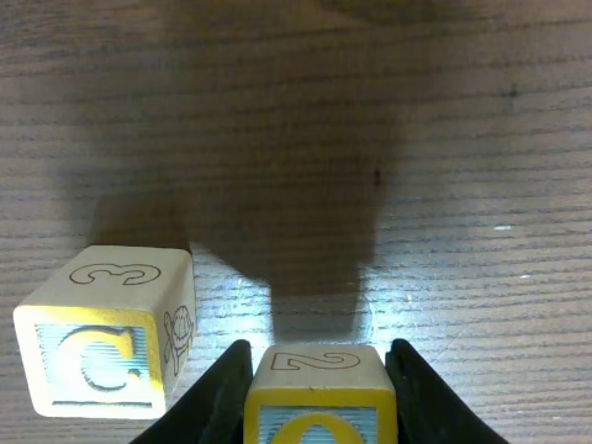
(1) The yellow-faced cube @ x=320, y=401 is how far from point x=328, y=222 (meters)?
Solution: 0.049 meters
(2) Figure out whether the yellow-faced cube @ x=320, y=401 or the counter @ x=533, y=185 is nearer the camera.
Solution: The yellow-faced cube
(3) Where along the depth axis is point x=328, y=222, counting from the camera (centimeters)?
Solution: 10.9 centimeters
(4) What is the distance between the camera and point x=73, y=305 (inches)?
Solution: 3.3 inches
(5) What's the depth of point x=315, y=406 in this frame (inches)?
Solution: 2.9 inches
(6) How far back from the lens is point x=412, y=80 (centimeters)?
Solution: 9.6 centimeters
